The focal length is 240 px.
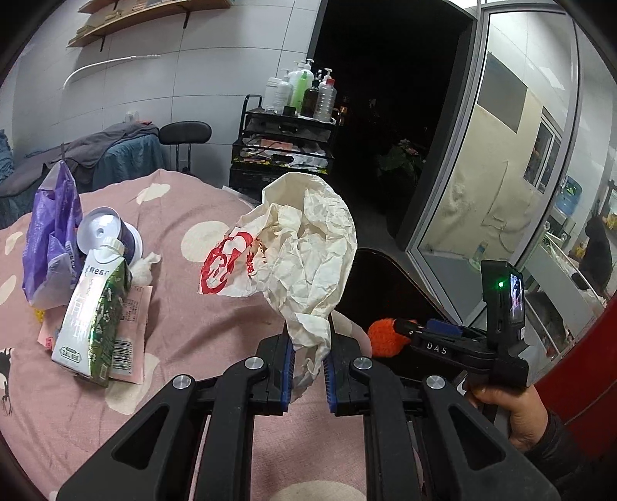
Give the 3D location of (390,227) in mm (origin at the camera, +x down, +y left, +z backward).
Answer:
(-288, -736, -2075)

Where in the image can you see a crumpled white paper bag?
(309, 239)

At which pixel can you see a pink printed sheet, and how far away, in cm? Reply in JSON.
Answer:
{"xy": [135, 308], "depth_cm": 18.2}

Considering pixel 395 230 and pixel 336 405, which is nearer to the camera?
pixel 336 405

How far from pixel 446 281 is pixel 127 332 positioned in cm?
173.9

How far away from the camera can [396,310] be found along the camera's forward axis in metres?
0.436

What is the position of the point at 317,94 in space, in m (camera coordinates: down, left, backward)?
(-0.608, -0.031, -0.729)

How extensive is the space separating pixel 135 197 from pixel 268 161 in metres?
0.471

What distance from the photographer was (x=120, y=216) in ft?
0.878

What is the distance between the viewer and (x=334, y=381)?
73 millimetres

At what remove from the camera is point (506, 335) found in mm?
136

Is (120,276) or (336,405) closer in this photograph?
(336,405)

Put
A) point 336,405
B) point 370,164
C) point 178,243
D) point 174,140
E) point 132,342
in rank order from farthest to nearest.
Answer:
point 370,164, point 174,140, point 178,243, point 132,342, point 336,405

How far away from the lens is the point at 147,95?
0.901 metres

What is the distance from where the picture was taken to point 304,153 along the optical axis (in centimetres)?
71.4

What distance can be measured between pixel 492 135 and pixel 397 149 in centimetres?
103.8

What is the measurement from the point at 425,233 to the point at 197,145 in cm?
165.5

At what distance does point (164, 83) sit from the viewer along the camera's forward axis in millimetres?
886

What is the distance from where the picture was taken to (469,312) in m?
1.256
